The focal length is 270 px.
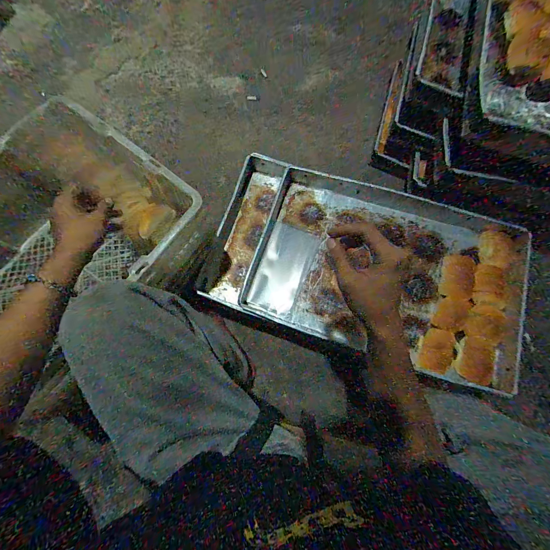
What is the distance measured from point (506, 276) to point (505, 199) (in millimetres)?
187

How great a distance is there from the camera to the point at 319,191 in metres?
0.756

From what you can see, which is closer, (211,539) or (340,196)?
(211,539)

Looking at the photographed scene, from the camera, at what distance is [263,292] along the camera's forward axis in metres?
0.662

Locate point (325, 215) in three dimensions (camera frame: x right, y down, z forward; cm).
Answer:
(13.9, -16.3, 73.0)

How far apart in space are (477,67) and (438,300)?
0.497 m

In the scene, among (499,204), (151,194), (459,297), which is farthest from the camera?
(459,297)

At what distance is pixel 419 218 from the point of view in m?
0.710

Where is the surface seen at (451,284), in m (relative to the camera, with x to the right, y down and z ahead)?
(0.451, 0.024, 0.679)

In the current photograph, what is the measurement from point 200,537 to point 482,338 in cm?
67.5

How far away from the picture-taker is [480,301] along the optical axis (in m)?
0.646

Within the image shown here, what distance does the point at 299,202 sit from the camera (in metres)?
0.742

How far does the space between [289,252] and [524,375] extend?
0.566 meters

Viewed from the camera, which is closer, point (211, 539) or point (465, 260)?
point (211, 539)

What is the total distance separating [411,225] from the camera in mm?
720

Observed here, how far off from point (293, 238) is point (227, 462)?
20.19 inches

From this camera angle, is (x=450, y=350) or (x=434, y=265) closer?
(x=450, y=350)

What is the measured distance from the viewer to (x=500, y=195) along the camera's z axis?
1.897 feet

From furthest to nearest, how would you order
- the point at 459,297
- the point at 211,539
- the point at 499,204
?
the point at 459,297 > the point at 499,204 > the point at 211,539

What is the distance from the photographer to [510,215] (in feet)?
1.898

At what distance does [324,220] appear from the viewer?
72.7 cm

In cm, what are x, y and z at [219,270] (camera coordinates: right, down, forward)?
(-14.1, -1.2, 68.0)
